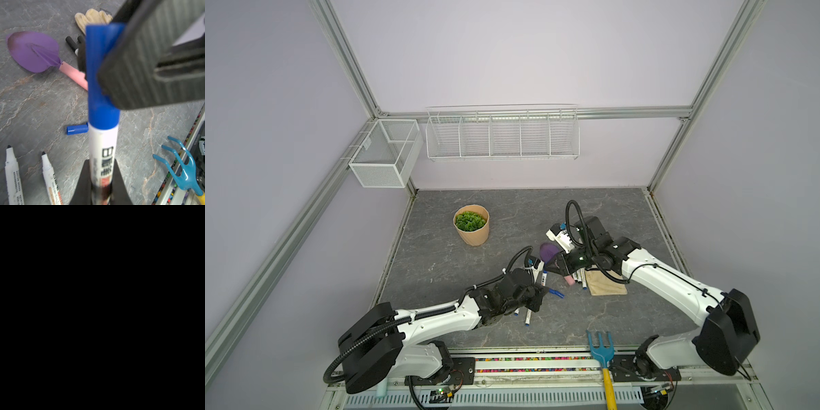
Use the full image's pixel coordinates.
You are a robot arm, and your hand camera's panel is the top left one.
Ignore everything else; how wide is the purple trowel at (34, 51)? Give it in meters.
I'd say 0.082 m.

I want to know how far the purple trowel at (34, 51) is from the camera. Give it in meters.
Close to 0.196 m.

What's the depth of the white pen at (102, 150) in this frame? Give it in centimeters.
Its depth is about 5.3 cm.

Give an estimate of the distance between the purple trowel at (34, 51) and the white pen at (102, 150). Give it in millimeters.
Around 206 mm.

